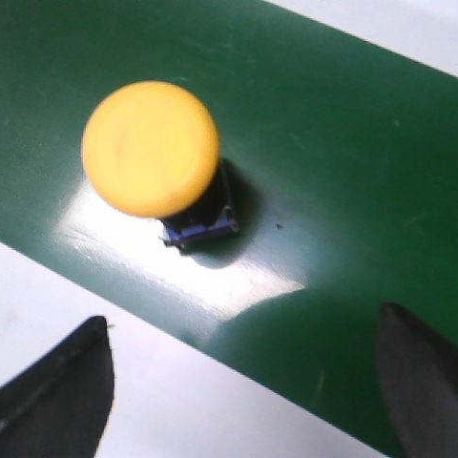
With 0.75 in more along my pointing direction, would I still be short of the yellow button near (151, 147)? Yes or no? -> yes
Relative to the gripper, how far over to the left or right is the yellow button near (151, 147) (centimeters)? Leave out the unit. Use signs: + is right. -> -3
